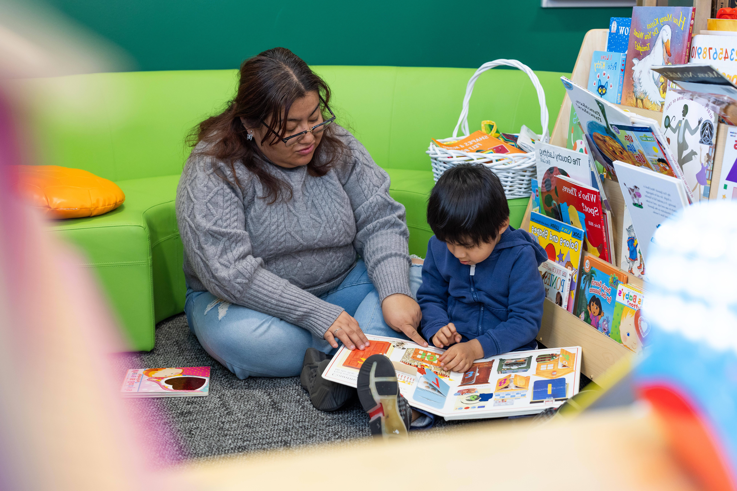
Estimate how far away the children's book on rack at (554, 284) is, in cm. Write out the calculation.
Edge pixels: (547, 259), (565, 309)
Physical size: about 14.1 cm
Apparent size = sqrt((565 - 547)^2 + (309 - 259)^2) = 53 px
Focal length: about 570 px
Distance from the camera = focal length * physical size / apparent size = 570 * 14.1 / 53 = 151.6 cm
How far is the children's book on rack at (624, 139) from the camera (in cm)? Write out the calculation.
Edge pixels: (561, 77), (693, 200)
Physical size: about 37.2 cm
Apparent size = sqrt((693 - 561)^2 + (200 - 77)^2) = 180 px
Distance from the camera = focal length * physical size / apparent size = 570 * 37.2 / 180 = 117.8 cm
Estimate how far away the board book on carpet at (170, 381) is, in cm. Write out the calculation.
Edge pixels: (122, 383), (209, 381)
Physical size: about 23.6 cm
Apparent size = sqrt((209 - 122)^2 + (383 - 381)^2) = 87 px
Distance from the camera = focal length * physical size / apparent size = 570 * 23.6 / 87 = 154.6 cm
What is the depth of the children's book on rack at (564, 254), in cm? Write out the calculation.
Edge pixels: (530, 213), (574, 303)
Physical size: about 26.3 cm
Apparent size = sqrt((574 - 530)^2 + (303 - 213)^2) = 100 px
Distance from the camera = focal length * physical size / apparent size = 570 * 26.3 / 100 = 149.9 cm
